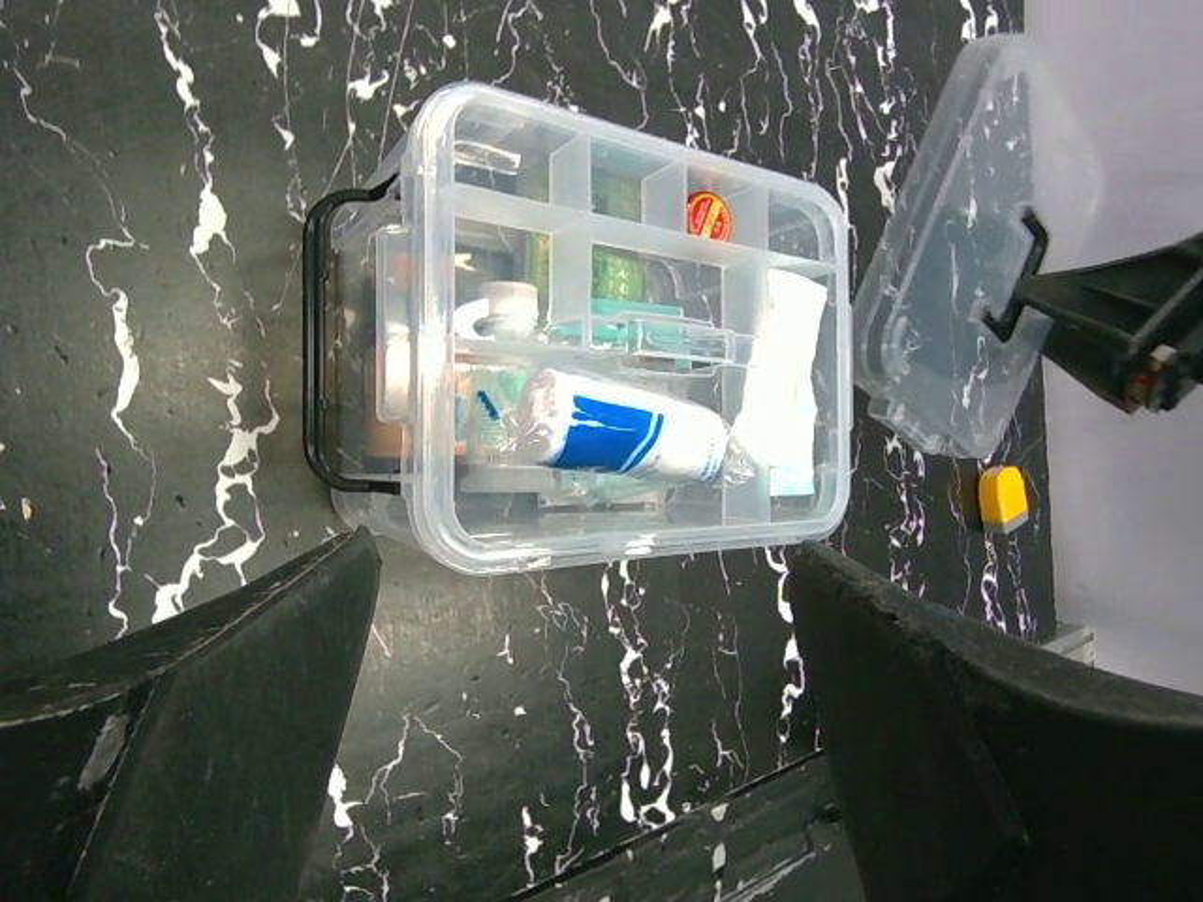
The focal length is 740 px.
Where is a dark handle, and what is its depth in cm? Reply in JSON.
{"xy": [314, 248], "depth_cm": 26.9}
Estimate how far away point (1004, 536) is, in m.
0.665
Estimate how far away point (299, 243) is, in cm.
32.9
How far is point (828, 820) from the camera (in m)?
0.528
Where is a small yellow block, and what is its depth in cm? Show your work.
Location: (1000, 487)
Edge pixels: (999, 466), (1006, 531)
Apparent size = √((1006 − 999)² + (531 − 466)²) = 65 px
Real size ≈ 5.7 cm
Distance from the camera = focal length × real size / apparent size = 740 × 5.7 / 65 = 64.9 cm
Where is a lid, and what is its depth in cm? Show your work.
Location: (946, 384)
Edge pixels: (901, 435), (1053, 77)
Apparent size = √((1053 − 901)² + (435 − 77)²) = 389 px
Real size ≈ 24.8 cm
Distance from the camera = focal length × real size / apparent size = 740 × 24.8 / 389 = 47.2 cm
